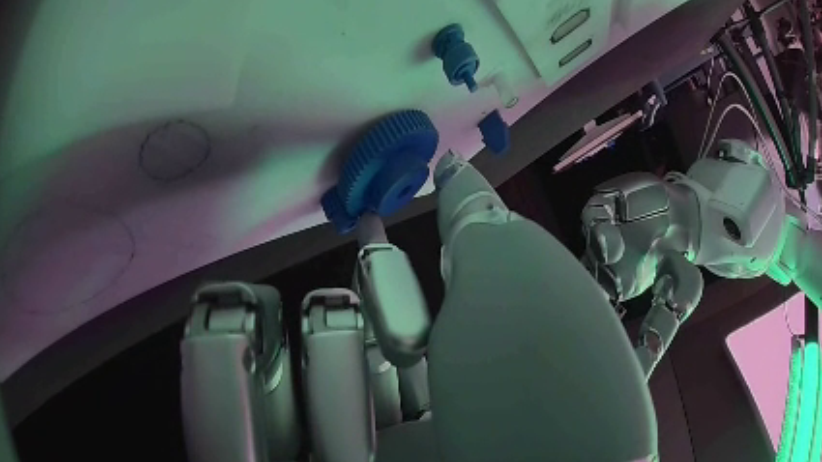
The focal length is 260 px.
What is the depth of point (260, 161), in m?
0.084
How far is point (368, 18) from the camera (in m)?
0.061
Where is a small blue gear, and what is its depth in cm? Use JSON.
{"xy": [389, 165], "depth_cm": 12.2}
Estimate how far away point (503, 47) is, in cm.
10.9
